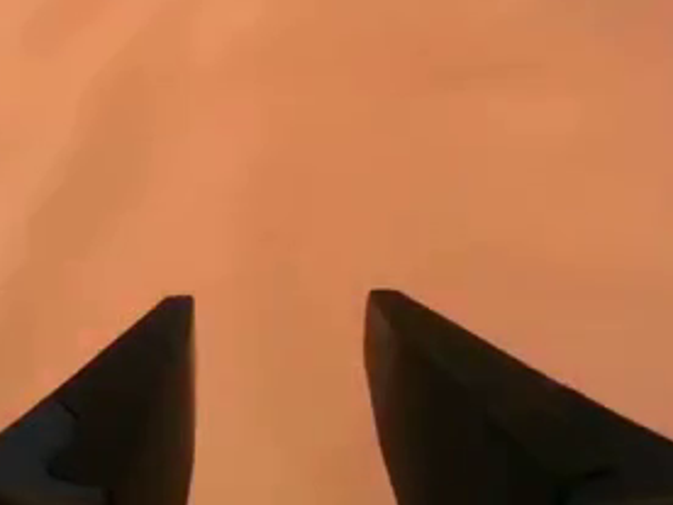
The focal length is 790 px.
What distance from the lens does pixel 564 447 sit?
0.068 metres

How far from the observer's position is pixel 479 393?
0.078m

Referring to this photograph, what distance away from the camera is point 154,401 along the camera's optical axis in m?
0.072

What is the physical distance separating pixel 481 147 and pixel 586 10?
0.046 meters

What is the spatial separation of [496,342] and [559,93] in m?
0.062

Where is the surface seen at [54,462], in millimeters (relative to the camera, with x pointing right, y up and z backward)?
(-22, -16, -60)

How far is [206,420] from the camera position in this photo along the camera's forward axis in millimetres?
165

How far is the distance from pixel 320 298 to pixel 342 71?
0.059 metres

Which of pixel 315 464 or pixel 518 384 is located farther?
pixel 315 464

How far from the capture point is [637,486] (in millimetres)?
62

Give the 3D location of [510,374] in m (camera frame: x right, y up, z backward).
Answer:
(0.017, -0.012, -0.083)

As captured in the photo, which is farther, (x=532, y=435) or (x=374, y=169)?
(x=374, y=169)

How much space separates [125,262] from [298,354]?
46mm

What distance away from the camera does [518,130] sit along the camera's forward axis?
188mm

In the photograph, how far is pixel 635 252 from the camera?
0.176m

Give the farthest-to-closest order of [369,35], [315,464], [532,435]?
1. [369,35]
2. [315,464]
3. [532,435]

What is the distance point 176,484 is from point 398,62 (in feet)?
0.449

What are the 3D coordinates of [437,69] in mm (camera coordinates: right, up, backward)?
(24, 45, -196)

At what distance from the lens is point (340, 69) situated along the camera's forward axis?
0.648 feet

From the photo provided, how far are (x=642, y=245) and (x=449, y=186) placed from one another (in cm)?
4.0

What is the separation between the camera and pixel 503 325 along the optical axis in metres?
0.171

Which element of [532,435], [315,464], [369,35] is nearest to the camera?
[532,435]
